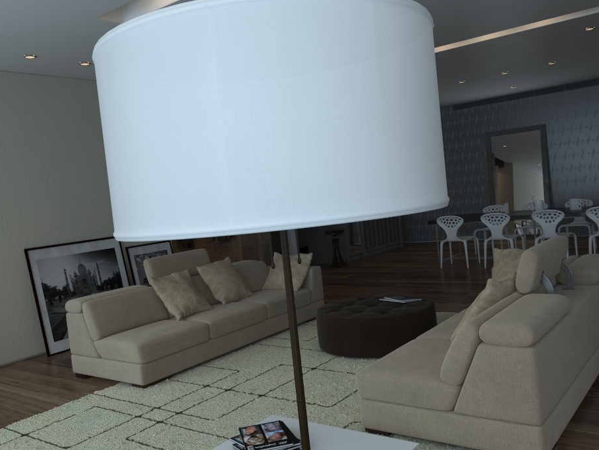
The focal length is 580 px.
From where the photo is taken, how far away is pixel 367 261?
439 inches

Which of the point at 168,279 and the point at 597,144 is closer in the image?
the point at 168,279

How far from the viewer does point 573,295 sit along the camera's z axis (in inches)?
147

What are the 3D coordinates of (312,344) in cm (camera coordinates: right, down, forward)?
(12, 110, 537)

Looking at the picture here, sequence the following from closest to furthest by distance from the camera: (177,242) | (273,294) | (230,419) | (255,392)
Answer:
(230,419) → (255,392) → (273,294) → (177,242)

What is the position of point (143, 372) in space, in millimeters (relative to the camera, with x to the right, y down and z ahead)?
(-1222, 1155, 4525)

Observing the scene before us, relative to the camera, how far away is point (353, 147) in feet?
3.05

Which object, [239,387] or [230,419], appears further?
[239,387]

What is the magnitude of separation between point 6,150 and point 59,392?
2.69 metres

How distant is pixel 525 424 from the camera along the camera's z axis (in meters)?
2.79

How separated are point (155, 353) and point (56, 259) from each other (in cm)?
234

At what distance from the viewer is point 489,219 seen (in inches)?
365

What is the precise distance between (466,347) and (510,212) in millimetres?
7520

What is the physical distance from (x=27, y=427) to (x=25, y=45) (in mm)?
3303

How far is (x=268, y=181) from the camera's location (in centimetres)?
90

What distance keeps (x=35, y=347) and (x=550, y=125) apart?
1019 centimetres

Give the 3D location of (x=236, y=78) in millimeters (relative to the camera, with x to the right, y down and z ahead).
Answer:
(-97, -226, 897)

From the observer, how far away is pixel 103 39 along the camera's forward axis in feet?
3.33

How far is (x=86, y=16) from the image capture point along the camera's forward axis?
15.1 feet

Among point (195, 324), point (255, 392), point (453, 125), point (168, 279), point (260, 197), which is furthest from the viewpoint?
point (453, 125)

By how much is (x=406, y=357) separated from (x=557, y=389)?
824 mm

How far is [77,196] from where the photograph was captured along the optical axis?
21.6 ft

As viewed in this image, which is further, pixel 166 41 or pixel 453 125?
pixel 453 125
